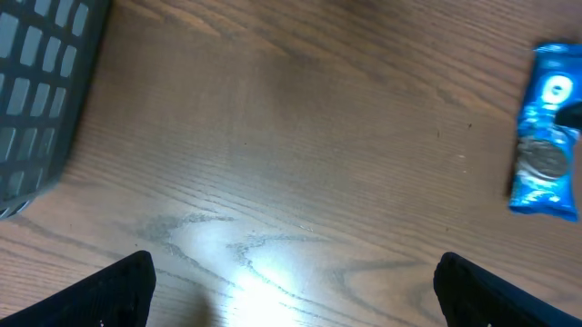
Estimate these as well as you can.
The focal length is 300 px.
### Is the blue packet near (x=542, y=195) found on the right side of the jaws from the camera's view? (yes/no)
Yes

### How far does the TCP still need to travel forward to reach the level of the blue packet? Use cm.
21.1 cm.

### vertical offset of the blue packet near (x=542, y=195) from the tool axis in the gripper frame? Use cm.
10.5 cm down.

